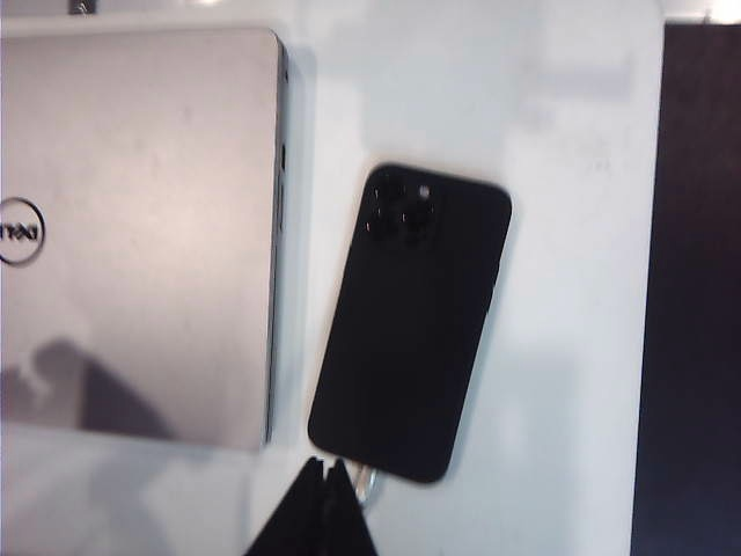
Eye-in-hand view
Exceeds 6 centimeters in width: the phone?
Yes.
What's the overall length of the phone?
16.2 centimeters.
How far do you reckon the phone at (431, 231) is from the silver laptop at (145, 153)?
16.8 centimeters.
depth from camera for the phone
28.1 centimeters.
